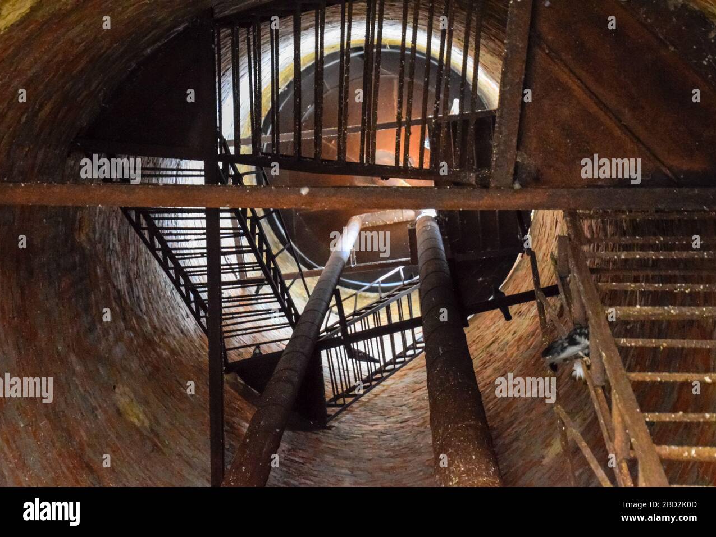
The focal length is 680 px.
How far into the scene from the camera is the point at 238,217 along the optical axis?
8.60 m

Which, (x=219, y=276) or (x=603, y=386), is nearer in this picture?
(x=603, y=386)

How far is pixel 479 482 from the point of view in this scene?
4.38m

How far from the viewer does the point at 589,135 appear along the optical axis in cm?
493

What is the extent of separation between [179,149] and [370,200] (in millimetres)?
3074

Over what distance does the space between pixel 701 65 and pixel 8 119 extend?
4914 millimetres

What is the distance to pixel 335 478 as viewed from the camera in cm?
850

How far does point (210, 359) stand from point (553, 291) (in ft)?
13.2

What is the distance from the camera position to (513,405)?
831 centimetres

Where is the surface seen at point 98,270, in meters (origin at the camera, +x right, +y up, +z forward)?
(-2.80, -0.02, 7.41)

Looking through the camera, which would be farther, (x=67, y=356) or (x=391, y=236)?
(x=391, y=236)

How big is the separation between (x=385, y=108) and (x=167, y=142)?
1060cm

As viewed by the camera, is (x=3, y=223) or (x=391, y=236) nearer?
(x=3, y=223)

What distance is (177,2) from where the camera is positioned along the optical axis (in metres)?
5.81

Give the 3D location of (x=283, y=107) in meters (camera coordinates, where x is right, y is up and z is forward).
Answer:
(-1.83, 3.98, 16.93)

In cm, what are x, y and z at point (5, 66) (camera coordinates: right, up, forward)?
(-233, 134, 454)

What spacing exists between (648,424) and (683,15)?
305 cm

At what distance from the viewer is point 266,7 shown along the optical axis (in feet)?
22.1

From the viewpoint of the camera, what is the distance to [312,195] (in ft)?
15.3

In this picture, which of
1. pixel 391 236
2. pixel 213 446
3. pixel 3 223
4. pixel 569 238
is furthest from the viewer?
pixel 391 236

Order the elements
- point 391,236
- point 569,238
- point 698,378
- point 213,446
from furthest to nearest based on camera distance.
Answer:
point 391,236
point 213,446
point 569,238
point 698,378

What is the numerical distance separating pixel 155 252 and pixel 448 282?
11.9ft

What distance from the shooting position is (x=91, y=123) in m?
6.57
